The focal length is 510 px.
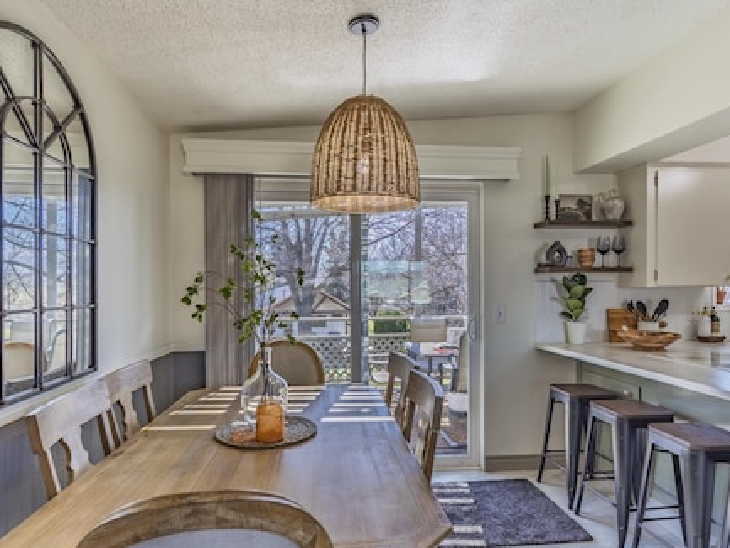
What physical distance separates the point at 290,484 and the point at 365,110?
1.32 m

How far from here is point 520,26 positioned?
2.33m

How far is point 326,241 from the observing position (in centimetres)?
350

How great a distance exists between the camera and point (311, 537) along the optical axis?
0.75 m

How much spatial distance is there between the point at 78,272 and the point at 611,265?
3.28m

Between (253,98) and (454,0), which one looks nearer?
(454,0)

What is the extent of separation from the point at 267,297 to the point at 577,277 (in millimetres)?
2136

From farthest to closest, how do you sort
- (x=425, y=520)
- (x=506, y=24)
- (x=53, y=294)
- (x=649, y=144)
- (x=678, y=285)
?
(x=678, y=285), (x=649, y=144), (x=506, y=24), (x=53, y=294), (x=425, y=520)

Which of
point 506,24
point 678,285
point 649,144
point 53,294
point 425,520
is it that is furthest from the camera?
point 678,285

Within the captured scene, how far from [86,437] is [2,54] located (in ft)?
4.94

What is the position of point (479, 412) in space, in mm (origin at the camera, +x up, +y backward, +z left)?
(-988, -3591, -817)

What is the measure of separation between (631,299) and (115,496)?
3.47m

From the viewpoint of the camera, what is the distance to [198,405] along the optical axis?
91.8 inches

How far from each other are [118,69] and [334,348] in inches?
81.1

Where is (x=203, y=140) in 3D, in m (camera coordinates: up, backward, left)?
(0.83, -3.25, 1.02)

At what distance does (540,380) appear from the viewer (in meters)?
3.60

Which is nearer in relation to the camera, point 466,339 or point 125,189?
point 125,189

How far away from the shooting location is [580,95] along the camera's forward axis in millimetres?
3311

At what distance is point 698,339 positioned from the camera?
3587 millimetres

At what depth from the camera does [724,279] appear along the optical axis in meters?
3.29

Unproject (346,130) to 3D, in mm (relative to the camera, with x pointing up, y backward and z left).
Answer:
(525, -1901, 68)

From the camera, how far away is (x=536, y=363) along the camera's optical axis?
3603 mm
